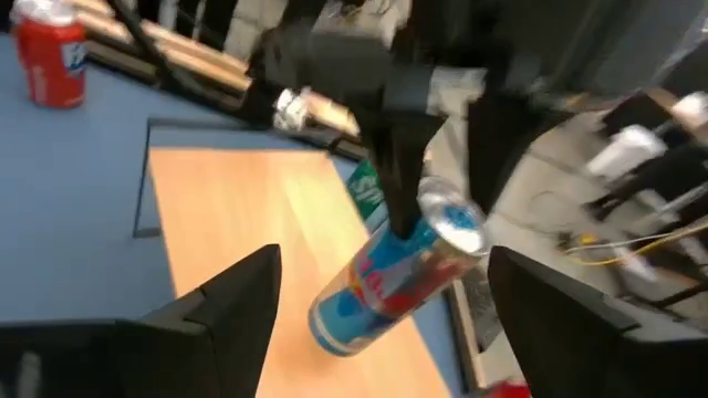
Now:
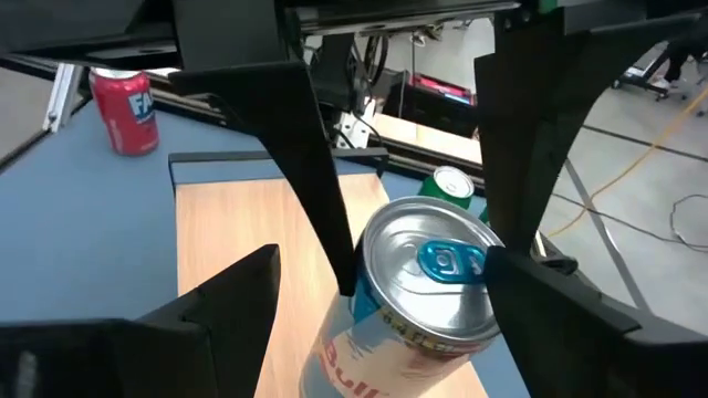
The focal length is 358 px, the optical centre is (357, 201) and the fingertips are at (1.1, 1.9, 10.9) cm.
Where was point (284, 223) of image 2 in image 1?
[253, 192]
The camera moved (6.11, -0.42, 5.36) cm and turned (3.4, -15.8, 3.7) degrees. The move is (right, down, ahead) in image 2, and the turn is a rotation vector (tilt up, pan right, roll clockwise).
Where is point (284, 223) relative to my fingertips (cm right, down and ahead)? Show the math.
In image 1: (253, 192)
Lens distortion: small
With the camera's turn undone = (253, 192) rotated by (-3.4, 15.8, -3.7) degrees = (355, 217)
Disparity in x = 355 - 284 = 71 px
Pixels from centre = 355 - 357 = -2 px
Depth = (focal length × move right - pixels from centre × move ahead) / disparity = (358 × 6.11 - (-2) × 5.36) / 71 = (2187.38 - (-10.72)) / 71 = 2198.1 / 71 = 31.0 cm
Right of the camera = (x - centre x) × depth / focal length = (284 - 357) × 31.0 / 358 = -6.3 cm
Down from the camera = (y - centre y) × depth / focal length = (223 - 201) × 31.0 / 358 = 1.9 cm
From the fingertips = (right, down, depth) - fingertips = (-6.3, 1.9, 31.0) - (1.1, 1.9, 10.9) = (-7.4, 0.0, 20.1) cm
Is that point where the fingertips would close? no
